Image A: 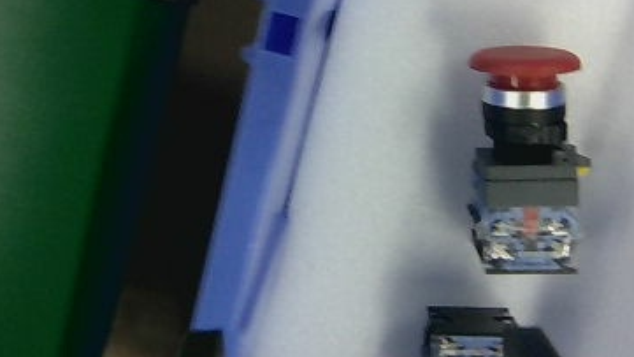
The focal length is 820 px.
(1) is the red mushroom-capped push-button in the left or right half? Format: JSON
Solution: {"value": "right"}
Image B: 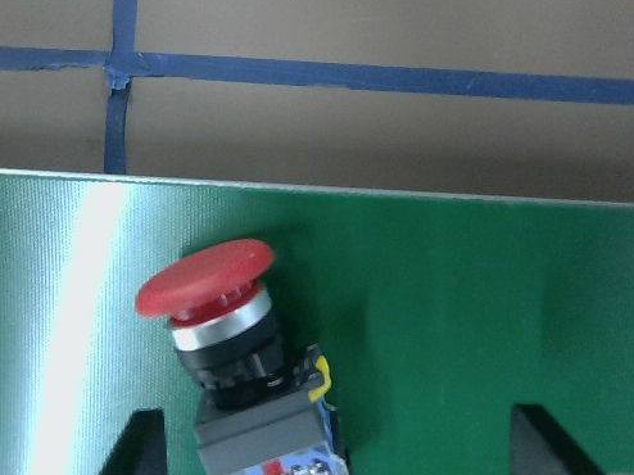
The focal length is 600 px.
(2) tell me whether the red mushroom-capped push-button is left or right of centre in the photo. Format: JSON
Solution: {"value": "left"}
